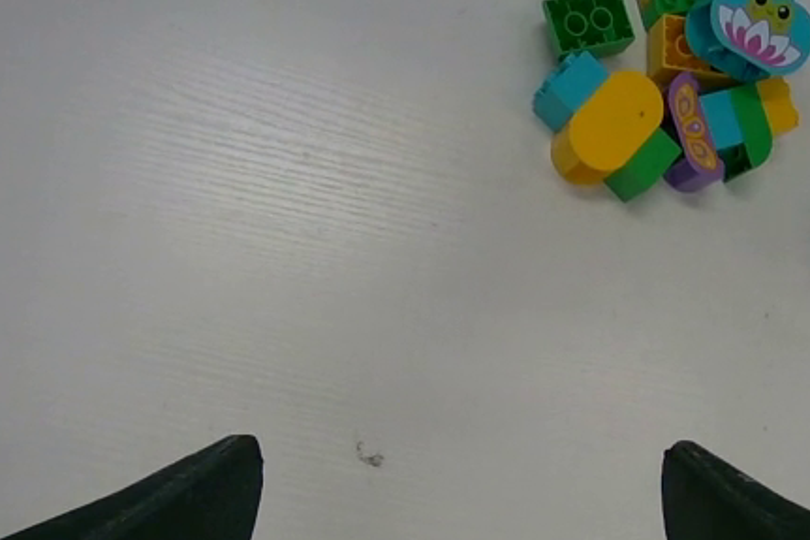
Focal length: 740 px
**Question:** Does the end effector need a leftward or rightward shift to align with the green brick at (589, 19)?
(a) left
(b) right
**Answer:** b

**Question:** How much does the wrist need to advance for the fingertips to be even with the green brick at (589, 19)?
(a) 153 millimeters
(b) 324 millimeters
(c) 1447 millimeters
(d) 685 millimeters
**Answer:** b

